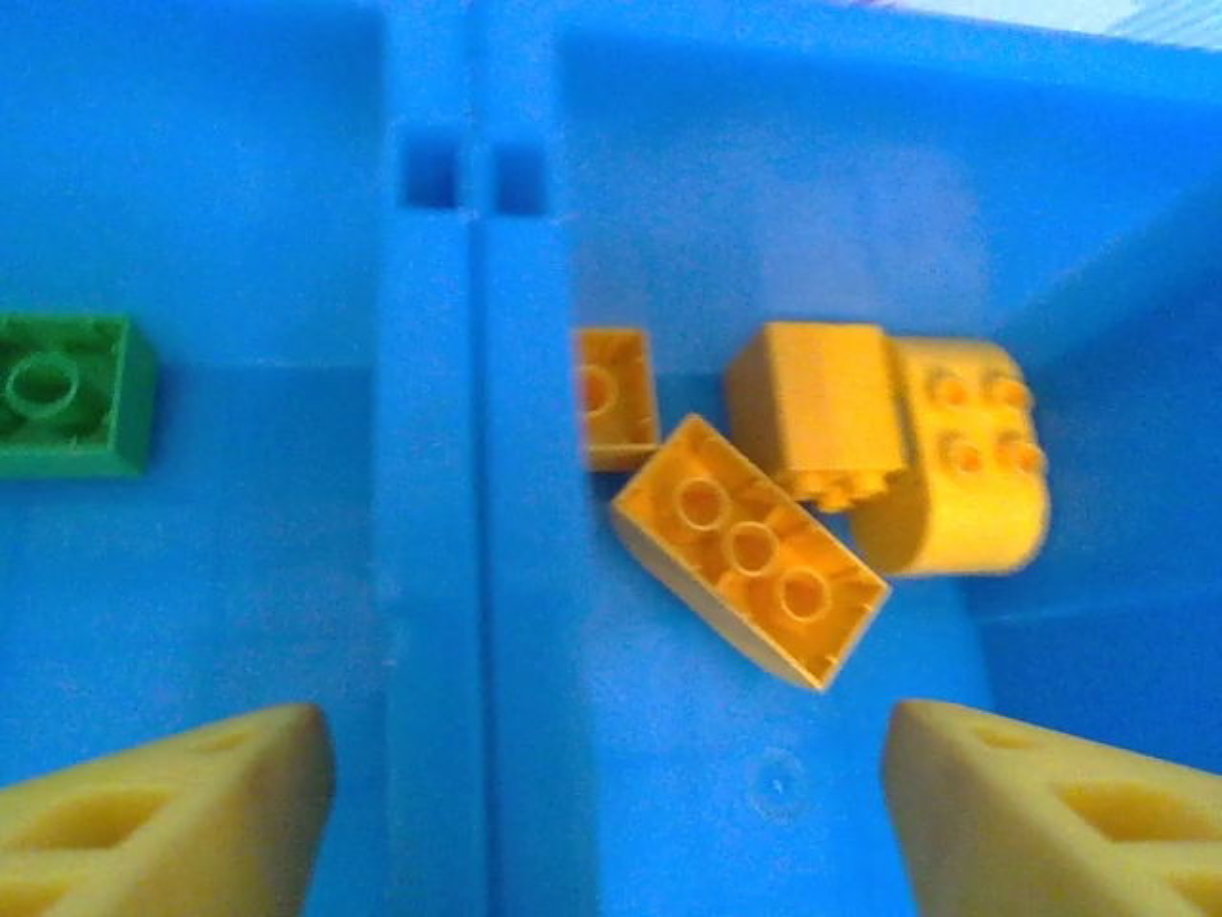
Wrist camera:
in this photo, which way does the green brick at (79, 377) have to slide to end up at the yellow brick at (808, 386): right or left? right
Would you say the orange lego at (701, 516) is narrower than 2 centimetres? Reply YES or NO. NO
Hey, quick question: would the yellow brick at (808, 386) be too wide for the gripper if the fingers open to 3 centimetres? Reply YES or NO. YES
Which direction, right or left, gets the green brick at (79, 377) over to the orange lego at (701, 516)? right
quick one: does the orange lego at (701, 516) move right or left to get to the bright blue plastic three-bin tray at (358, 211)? left
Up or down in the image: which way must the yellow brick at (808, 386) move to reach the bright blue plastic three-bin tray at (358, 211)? up
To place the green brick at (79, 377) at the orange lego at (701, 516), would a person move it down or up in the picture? down
